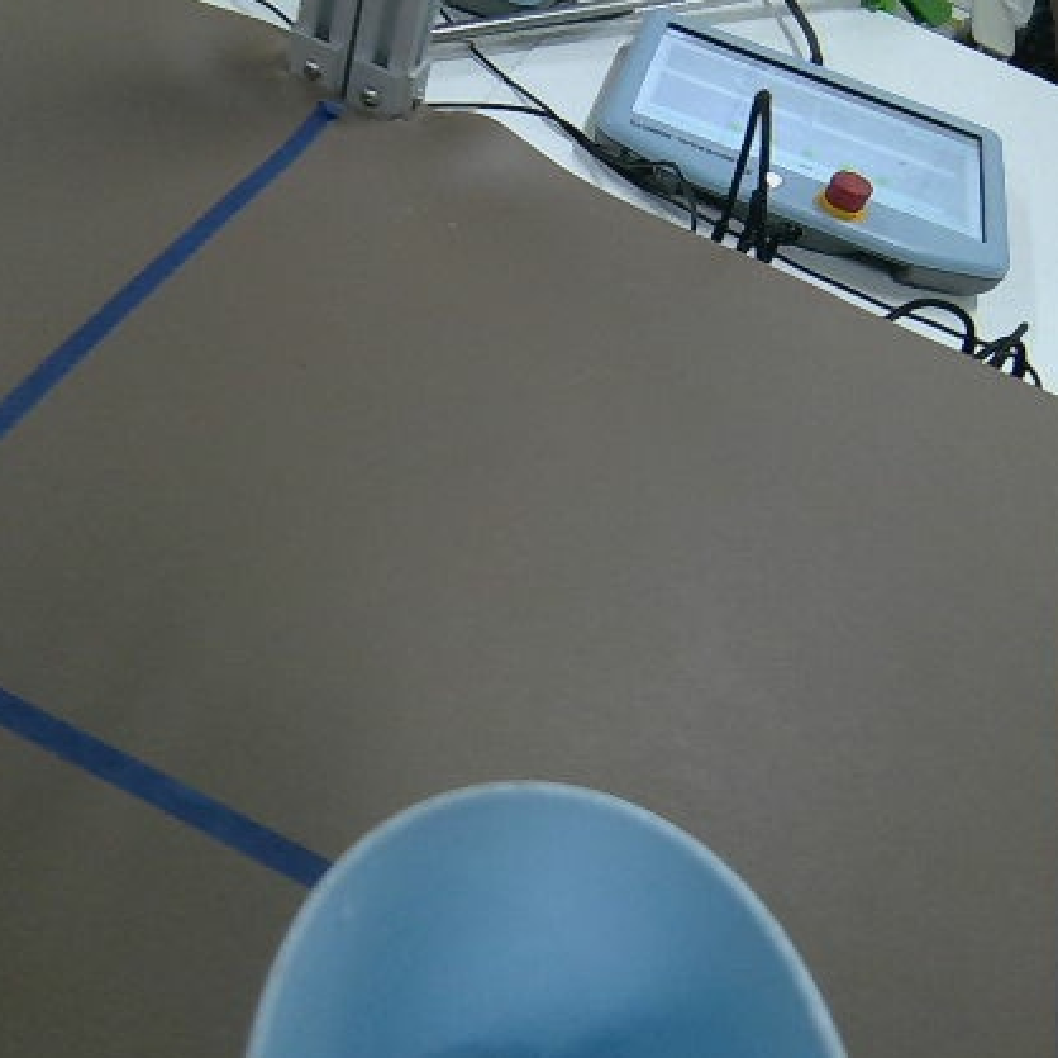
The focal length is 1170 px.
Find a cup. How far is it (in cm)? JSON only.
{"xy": [555, 960], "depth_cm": 18.0}
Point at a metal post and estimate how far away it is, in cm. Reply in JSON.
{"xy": [373, 21], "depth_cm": 55.8}
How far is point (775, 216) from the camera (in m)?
0.775
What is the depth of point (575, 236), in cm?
56.1
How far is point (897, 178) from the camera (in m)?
0.831
